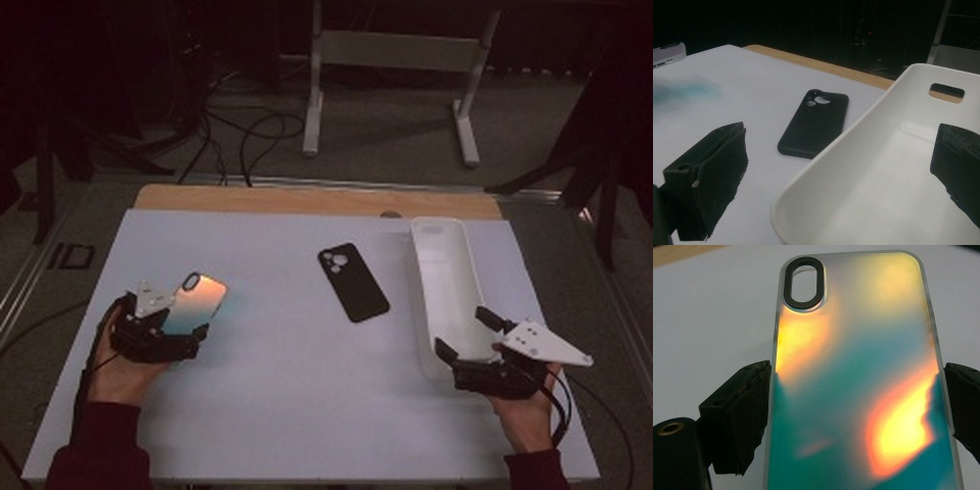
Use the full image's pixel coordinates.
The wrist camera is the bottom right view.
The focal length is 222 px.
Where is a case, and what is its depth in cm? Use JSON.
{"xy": [859, 379], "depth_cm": 8.1}
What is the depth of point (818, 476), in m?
0.072
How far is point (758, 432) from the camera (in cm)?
7.9
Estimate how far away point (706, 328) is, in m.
0.210
